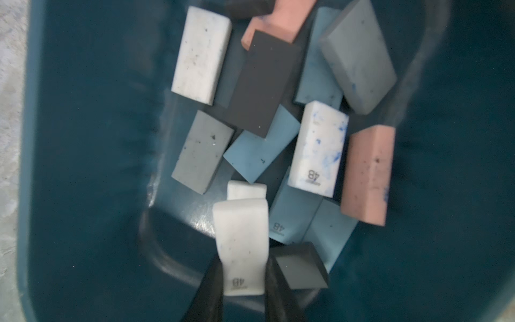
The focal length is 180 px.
1. To keep a tool well away from the sleeved white eraser at pixel (240, 217), on which side of the block eraser at pixel (365, 191) should it wait, right or left in the image?
right
2. If I tell you to grab whichever is farther right in the image, which do you take, the sleeved white eraser at pixel (240, 217) or the block eraser at pixel (365, 191)?
the block eraser
